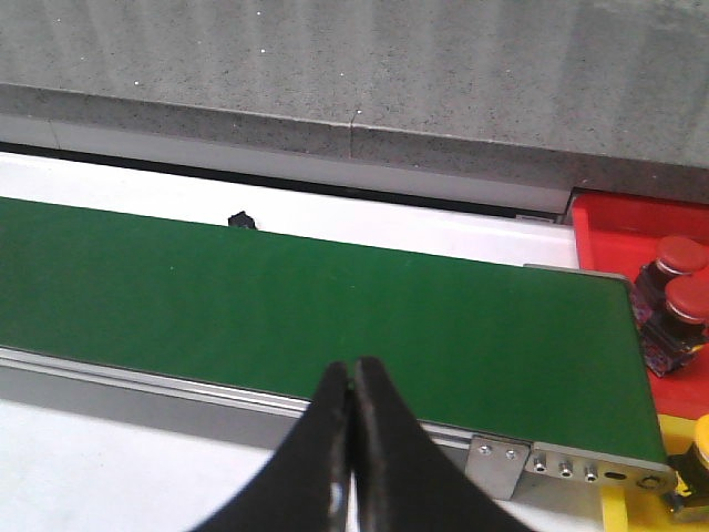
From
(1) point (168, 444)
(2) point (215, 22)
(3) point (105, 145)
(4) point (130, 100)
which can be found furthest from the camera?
(2) point (215, 22)

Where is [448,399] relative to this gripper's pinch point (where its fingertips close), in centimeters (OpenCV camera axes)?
(5.6, 5.7, 21.6)

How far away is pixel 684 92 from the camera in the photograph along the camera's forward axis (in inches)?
22.52

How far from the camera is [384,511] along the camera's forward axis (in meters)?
0.064

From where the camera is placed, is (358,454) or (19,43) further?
(19,43)

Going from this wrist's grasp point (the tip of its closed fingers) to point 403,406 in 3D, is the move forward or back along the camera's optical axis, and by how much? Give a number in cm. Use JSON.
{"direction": "back", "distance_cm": 2.6}

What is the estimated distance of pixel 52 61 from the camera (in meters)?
0.628

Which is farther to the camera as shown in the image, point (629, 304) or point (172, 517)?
point (629, 304)

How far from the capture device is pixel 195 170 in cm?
62.4

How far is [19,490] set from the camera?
0.362 meters

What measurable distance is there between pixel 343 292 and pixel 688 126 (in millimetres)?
375

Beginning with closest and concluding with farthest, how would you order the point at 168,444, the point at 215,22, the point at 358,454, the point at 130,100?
the point at 358,454
the point at 168,444
the point at 130,100
the point at 215,22

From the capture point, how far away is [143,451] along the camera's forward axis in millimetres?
380

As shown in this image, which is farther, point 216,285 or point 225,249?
point 225,249

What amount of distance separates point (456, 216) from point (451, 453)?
0.916ft

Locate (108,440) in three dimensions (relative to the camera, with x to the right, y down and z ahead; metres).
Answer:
(-0.171, 0.132, 0.387)

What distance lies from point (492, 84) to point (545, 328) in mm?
312

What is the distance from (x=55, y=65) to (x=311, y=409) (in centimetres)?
66.6

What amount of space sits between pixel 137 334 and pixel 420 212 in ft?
1.032

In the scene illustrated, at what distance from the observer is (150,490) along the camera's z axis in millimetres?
361

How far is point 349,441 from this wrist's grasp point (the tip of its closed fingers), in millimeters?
30

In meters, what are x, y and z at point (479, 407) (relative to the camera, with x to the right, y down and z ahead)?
(0.077, 0.092, 0.329)

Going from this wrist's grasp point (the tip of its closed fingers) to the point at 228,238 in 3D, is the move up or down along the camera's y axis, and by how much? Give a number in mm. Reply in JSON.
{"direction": "up", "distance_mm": 43}

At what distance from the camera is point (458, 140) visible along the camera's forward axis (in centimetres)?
50.6

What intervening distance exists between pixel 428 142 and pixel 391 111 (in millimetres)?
54

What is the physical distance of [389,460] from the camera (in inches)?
3.00

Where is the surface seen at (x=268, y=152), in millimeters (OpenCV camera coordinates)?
(-87, -107, 578)
